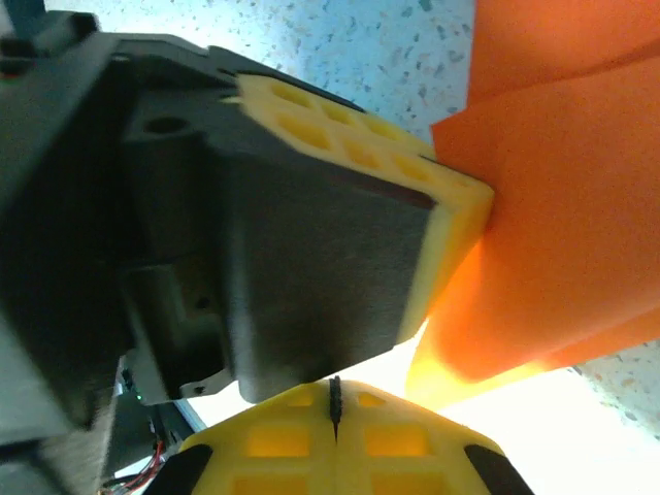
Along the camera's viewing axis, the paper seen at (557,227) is 85 mm out.
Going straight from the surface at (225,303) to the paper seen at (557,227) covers 69 mm.
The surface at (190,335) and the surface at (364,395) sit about 36 mm from each other.
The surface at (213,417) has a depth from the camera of 277 mm.
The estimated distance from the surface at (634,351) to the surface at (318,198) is 76 mm.
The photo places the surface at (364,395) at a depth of 80 mm.
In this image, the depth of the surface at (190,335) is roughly 76 mm.
